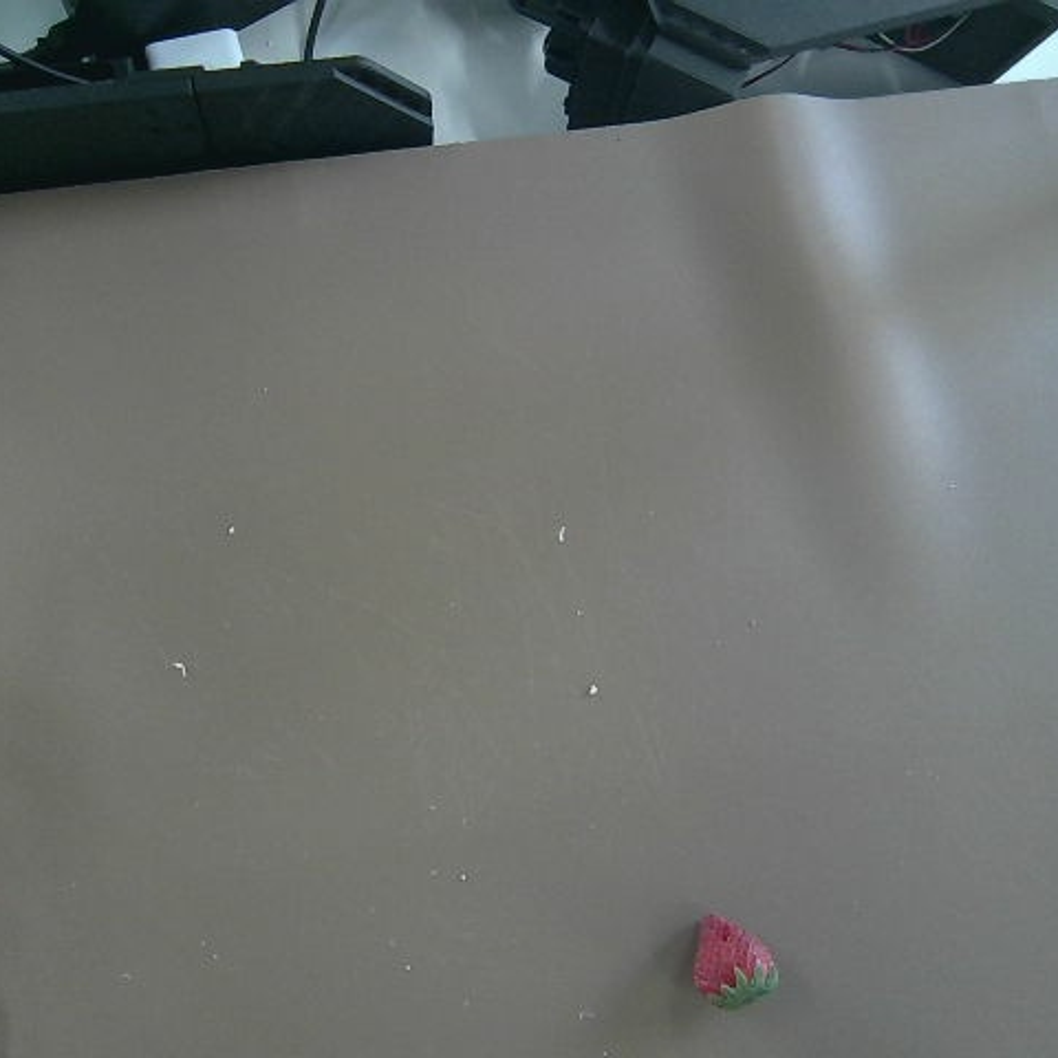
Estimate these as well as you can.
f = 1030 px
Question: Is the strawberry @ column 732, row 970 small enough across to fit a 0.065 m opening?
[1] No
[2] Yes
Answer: [2]

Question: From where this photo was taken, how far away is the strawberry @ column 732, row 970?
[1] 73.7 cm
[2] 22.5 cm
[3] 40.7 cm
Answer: [3]

